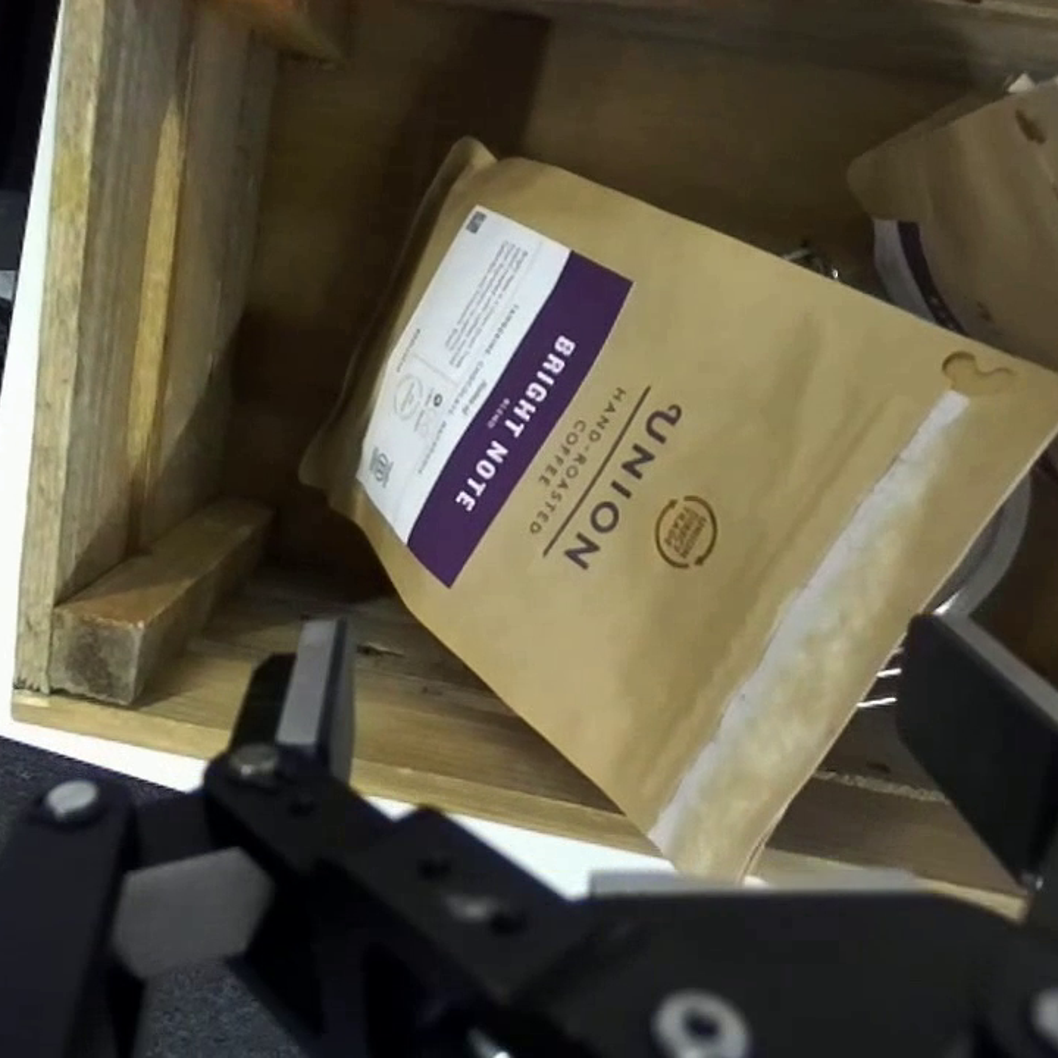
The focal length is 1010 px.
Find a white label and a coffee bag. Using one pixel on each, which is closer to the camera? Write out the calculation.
White label: pixel (462, 353), depth ≈ 28.9 cm
Coffee bag: pixel (719, 428), depth ≈ 23.4 cm
Depths: 23.4 < 28.9
Closer to the camera: coffee bag
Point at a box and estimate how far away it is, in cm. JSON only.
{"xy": [80, 324], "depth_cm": 23.3}
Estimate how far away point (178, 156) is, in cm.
26.8
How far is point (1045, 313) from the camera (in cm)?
19.5
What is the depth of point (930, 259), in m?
0.247
